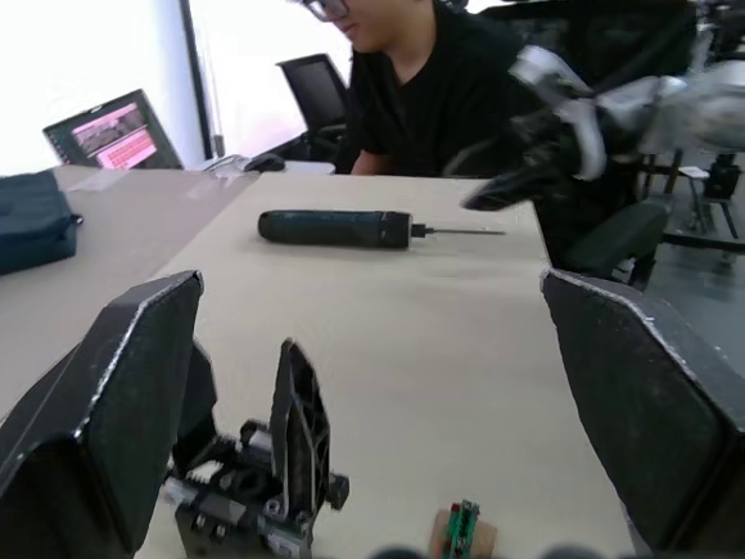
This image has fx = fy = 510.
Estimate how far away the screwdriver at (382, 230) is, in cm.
56.7
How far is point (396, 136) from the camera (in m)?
0.928
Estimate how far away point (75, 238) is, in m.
0.591
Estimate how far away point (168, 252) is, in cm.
57.2
